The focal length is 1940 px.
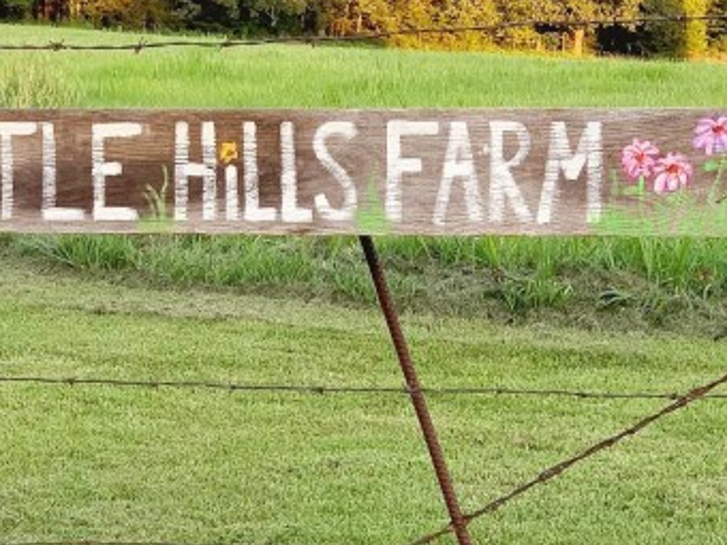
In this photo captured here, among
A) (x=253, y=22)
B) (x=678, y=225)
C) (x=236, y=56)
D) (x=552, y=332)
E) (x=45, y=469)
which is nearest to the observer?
(x=678, y=225)

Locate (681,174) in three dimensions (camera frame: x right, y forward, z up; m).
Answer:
(0.49, 3.02, 0.15)

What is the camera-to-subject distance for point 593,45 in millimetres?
45700

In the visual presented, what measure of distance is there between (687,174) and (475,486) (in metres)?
3.10

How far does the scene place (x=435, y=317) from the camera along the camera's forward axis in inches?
350

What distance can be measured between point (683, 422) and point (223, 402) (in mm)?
1705

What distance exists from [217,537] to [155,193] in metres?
2.48

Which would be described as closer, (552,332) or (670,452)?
(670,452)

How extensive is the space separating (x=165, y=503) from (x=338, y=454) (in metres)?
0.77

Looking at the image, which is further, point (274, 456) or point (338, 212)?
point (274, 456)

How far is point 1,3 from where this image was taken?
44.1 meters

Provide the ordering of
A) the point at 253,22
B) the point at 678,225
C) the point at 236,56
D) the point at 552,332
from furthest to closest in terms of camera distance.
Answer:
the point at 253,22 > the point at 236,56 > the point at 552,332 > the point at 678,225

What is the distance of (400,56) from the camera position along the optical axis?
27.5 meters

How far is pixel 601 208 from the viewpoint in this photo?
3.03 meters

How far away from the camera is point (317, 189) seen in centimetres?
307

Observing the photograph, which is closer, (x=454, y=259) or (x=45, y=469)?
(x=45, y=469)

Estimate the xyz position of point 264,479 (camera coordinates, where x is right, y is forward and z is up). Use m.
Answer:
(-0.31, 6.05, -0.65)

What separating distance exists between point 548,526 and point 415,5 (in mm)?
34565

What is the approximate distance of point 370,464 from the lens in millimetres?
6234

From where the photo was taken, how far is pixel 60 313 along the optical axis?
29.5 ft

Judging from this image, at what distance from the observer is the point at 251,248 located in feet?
32.6

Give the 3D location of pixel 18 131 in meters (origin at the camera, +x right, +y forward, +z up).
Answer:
(-0.56, 3.12, 0.23)

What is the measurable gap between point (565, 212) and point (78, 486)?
3.28 m
